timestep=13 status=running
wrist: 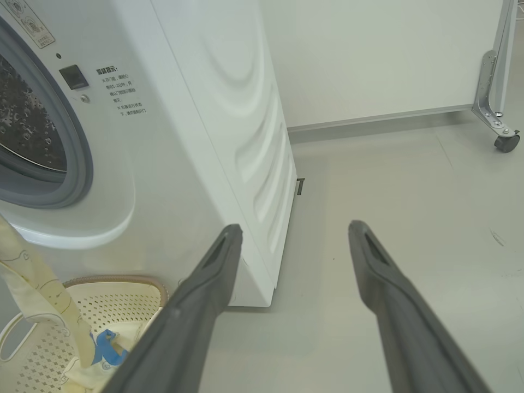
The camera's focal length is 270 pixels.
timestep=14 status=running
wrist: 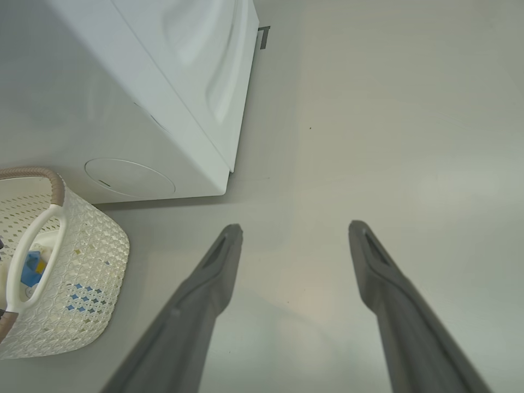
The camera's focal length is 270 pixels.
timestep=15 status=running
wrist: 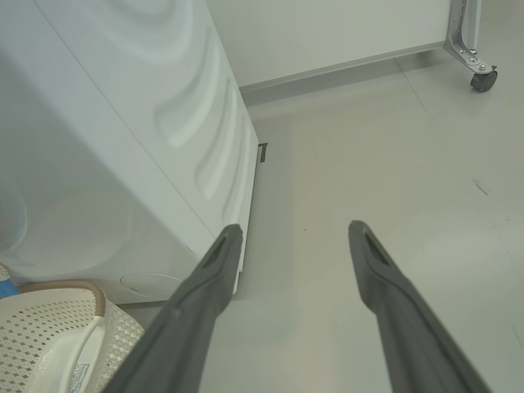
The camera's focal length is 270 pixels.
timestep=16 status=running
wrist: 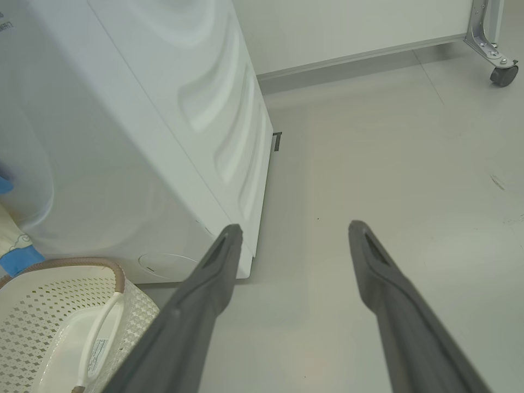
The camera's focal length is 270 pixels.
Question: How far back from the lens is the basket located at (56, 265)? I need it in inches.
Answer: 18 in

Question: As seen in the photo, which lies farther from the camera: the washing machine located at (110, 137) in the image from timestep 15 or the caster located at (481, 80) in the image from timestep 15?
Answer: the caster

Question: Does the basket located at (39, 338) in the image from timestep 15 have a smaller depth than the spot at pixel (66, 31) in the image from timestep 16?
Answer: no

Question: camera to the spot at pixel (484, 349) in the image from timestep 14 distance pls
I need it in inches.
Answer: 9 in

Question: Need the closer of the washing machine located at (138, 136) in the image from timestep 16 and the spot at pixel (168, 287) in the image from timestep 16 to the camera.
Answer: the washing machine located at (138, 136) in the image from timestep 16

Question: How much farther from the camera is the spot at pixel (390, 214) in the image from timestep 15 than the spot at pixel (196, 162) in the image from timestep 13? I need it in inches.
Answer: 7 in

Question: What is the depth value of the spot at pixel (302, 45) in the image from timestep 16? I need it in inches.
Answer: 27 in

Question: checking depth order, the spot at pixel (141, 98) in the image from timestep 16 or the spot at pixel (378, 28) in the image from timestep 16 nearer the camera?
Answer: the spot at pixel (141, 98) in the image from timestep 16

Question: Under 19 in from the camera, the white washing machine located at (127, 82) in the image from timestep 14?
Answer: yes

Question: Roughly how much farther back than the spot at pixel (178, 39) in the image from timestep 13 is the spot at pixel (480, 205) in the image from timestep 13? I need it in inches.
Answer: 11 in

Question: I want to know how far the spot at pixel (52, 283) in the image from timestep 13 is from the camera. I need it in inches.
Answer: 12 in

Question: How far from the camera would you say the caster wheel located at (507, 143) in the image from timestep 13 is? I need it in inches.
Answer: 25 in

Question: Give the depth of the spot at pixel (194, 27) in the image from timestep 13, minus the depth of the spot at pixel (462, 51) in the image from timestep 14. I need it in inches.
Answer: -3 in

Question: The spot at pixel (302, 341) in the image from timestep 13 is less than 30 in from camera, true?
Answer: yes

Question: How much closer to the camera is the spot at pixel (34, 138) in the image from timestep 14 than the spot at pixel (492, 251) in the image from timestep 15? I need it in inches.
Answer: 3 in

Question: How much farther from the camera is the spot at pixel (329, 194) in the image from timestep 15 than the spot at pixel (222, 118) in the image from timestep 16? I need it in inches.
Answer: 5 in

